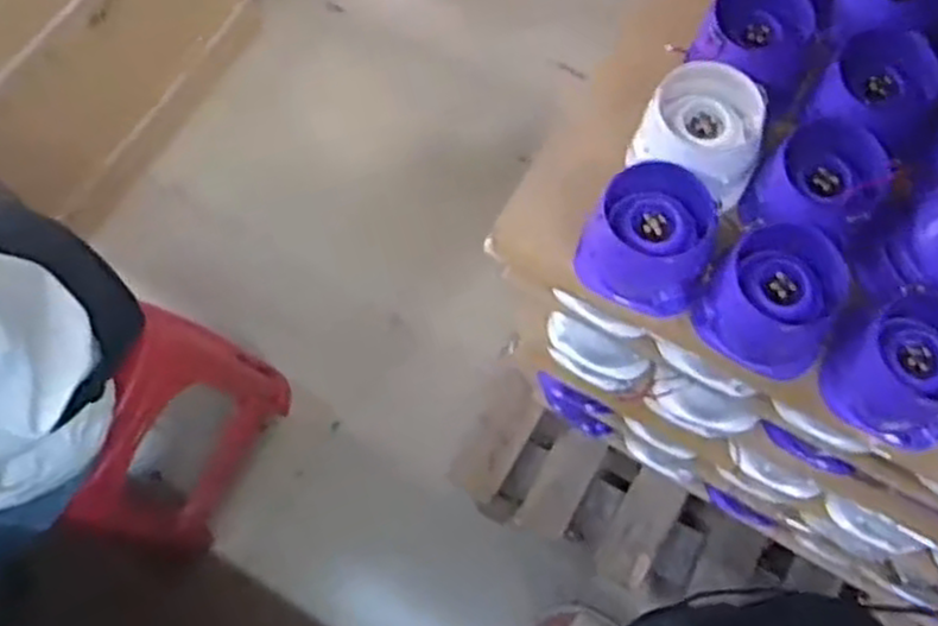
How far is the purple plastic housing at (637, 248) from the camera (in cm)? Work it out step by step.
Edges: (683, 168), (620, 304)
Physical span ~ 15.6 cm
Span in the image = sqrt((683 - 620)**2 + (304 - 168)**2) = 150 px
Focal length ~ 890 px
Depth = focal length * physical span / span in the image = 890 * 15.6 / 150 = 92.6 cm
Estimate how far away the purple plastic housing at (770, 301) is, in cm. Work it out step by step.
Edges: (819, 230), (737, 363)
Physical span ~ 16.0 cm
Span in the image = sqrt((819 - 737)**2 + (363 - 230)**2) = 156 px
Depth = focal length * physical span / span in the image = 890 * 16.0 / 156 = 91.3 cm
